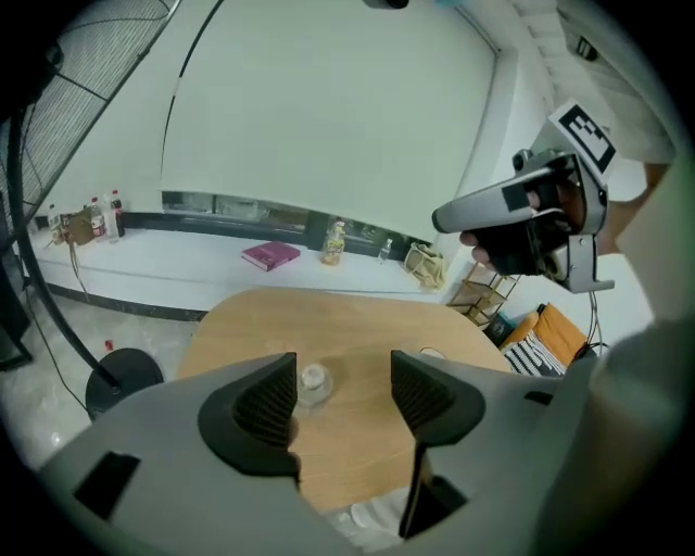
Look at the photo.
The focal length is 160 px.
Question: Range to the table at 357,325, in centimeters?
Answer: 44.9 cm

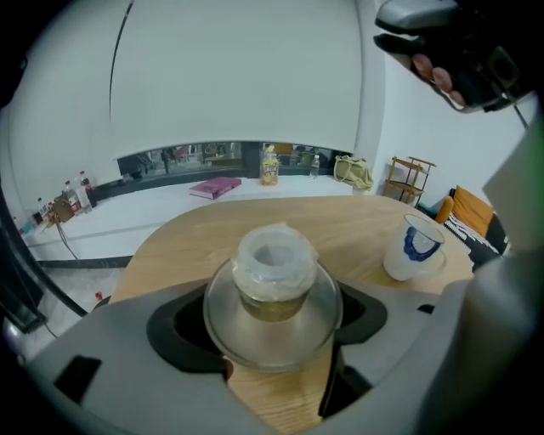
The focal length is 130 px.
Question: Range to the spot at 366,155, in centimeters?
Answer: 90.6 cm

